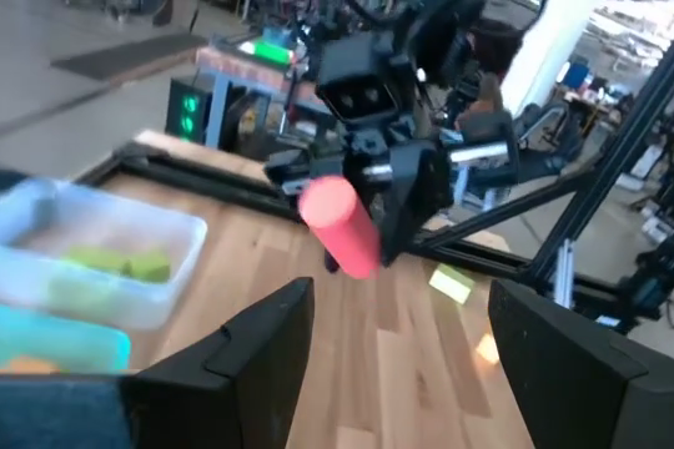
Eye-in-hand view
Relative to the jaws, the side-to-side position of the teal bin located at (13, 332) is 284 mm left.
Projected onto the approach axis, the distance from the fingertips to the teal bin comes to 161 mm.
